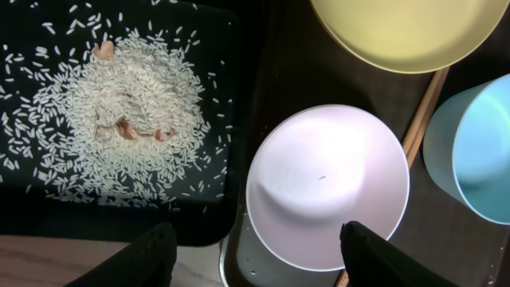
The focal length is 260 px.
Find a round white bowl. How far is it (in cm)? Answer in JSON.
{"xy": [328, 175], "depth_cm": 22.6}
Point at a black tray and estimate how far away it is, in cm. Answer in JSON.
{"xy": [41, 216], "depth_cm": 18.7}
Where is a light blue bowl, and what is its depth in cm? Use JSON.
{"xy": [466, 140], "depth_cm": 24.2}
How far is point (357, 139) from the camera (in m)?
0.210
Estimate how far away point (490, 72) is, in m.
0.239
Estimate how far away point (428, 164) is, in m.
0.229
